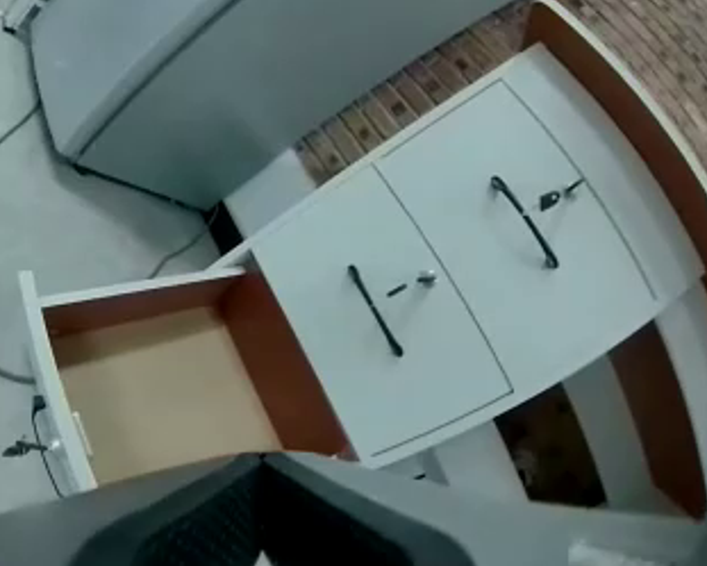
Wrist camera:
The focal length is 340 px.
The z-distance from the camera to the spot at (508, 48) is 86.9 cm.
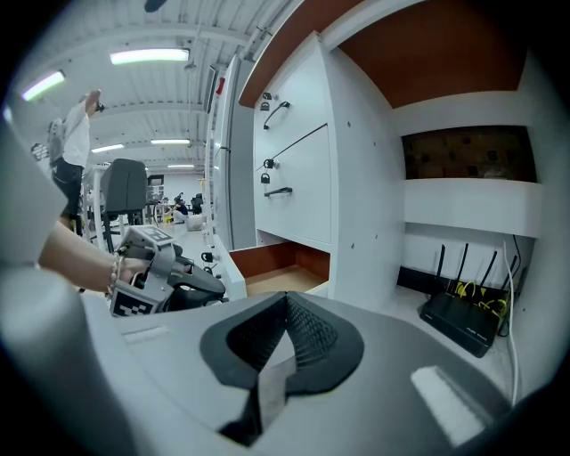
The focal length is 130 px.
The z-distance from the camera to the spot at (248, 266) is 40.7 cm.
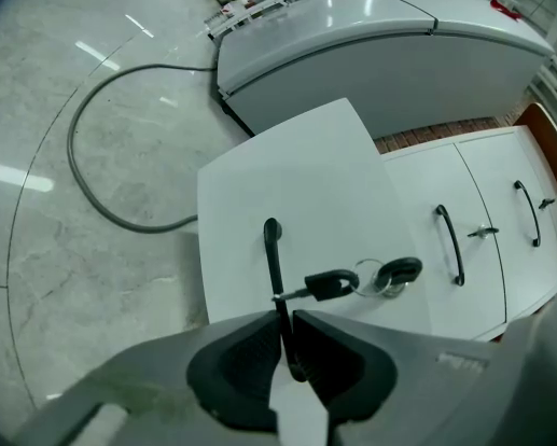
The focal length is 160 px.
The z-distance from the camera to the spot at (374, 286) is 9.6 cm.
